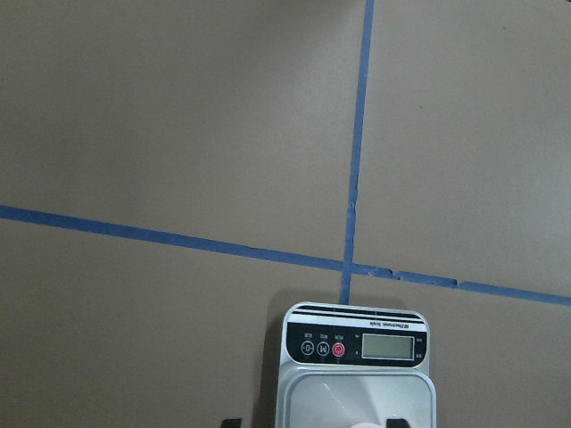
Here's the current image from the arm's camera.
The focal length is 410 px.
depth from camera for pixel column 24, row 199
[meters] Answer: 0.330 m
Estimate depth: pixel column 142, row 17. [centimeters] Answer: 37.9 cm
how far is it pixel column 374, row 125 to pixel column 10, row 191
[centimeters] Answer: 33.9 cm
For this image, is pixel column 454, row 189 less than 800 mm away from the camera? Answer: Yes
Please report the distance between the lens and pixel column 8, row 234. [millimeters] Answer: 324 mm
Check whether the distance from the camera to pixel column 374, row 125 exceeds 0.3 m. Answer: Yes
